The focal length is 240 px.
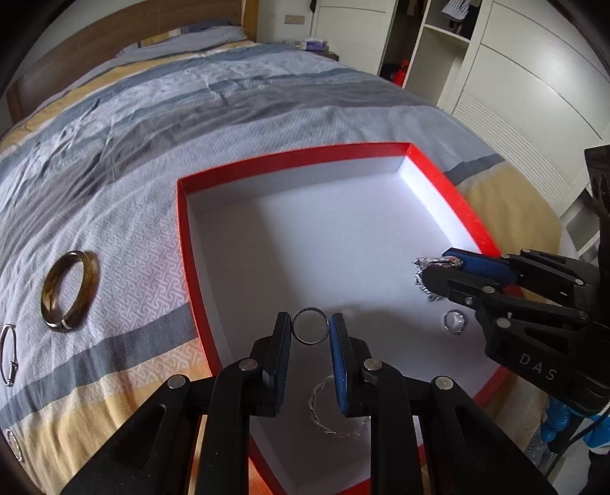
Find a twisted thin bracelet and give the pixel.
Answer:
[328, 415]

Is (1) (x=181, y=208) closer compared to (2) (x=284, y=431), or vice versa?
(2) (x=284, y=431)

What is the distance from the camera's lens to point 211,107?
0.922 ft

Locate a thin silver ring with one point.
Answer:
(310, 326)

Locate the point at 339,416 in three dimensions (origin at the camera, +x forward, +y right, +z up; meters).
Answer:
(0.111, 0.017, -0.089)

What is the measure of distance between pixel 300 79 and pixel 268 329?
506mm

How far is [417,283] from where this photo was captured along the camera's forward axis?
0.523 feet

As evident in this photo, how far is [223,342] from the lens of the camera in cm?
11.7

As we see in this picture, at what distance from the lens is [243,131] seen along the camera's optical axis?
0.23m

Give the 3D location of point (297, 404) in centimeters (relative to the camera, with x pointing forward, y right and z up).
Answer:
(11.2, -0.7, -8.0)

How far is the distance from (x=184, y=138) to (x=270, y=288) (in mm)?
223

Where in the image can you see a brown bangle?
(69,289)

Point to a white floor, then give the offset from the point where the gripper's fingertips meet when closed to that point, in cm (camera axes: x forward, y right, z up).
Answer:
(305, 244), offset (3.3, -0.3, 4.5)

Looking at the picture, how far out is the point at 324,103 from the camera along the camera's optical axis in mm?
303

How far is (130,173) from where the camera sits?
0.623 feet

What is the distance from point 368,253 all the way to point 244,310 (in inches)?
3.71

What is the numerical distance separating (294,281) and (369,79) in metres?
0.58

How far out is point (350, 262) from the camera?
161mm

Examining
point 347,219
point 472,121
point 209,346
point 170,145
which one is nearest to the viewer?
point 209,346

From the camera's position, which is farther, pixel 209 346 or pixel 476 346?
pixel 476 346

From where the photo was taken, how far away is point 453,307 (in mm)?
153
